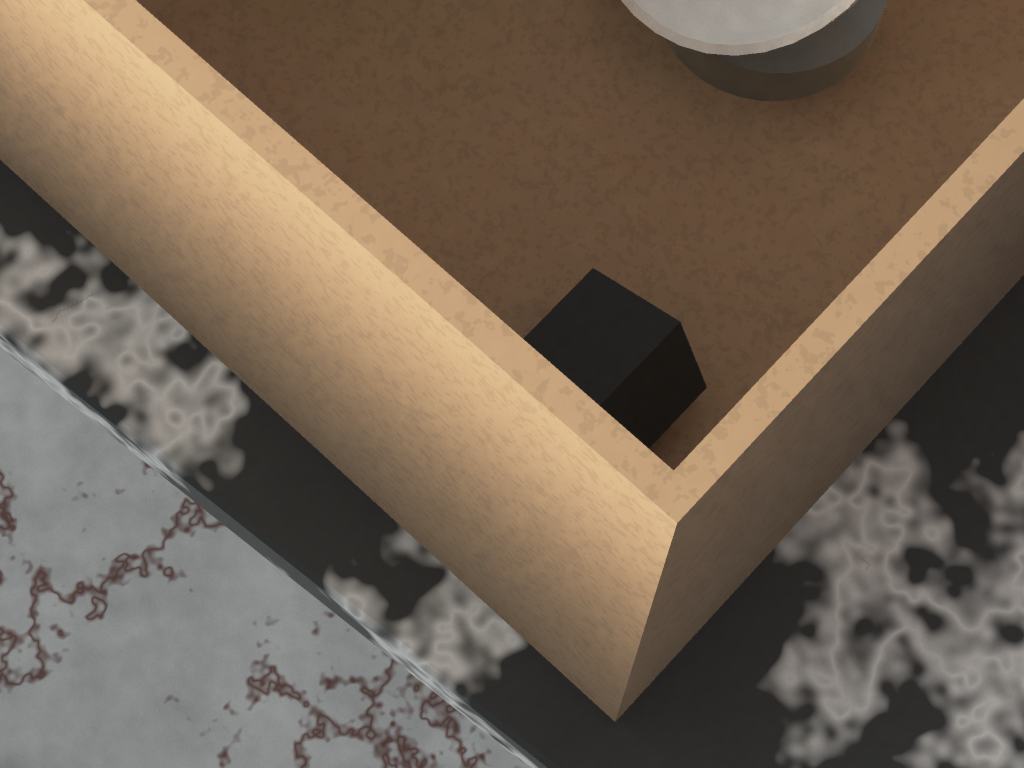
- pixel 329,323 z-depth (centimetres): 48.2
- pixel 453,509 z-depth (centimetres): 54.0
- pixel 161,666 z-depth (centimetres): 129.7
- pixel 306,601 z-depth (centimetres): 131.0
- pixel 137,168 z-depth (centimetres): 51.0
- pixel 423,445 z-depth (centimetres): 50.7
